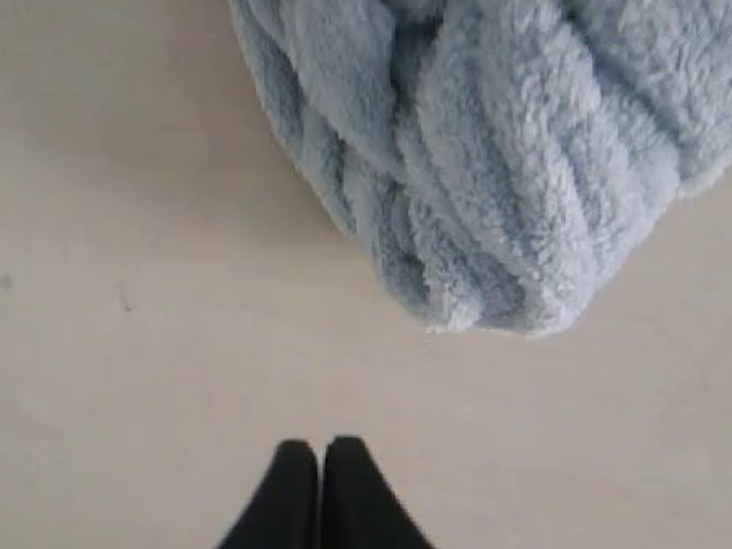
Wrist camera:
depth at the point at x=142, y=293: 26 centimeters
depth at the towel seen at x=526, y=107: 15 centimeters
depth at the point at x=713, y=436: 29 centimeters
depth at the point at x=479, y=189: 16 centimeters
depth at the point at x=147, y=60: 27 centimeters
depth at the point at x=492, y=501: 28 centimeters
